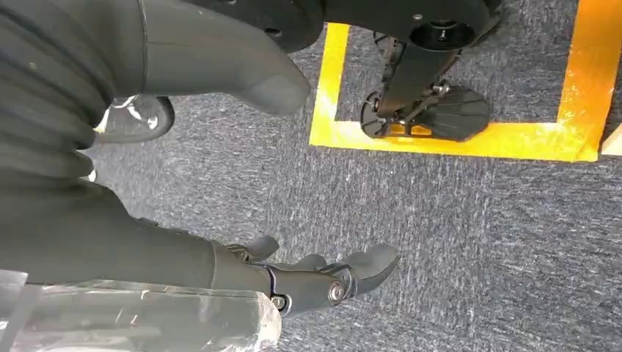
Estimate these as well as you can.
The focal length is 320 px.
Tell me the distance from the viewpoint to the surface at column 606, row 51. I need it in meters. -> ~0.466 m.
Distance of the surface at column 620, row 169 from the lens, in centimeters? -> ~44.3 cm.
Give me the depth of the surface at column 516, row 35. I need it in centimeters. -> ~53.0 cm.
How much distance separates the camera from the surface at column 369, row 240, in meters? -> ~0.629 m.
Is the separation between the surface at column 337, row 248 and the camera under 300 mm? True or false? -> False.
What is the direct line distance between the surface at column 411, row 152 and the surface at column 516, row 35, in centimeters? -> ~25.8 cm.
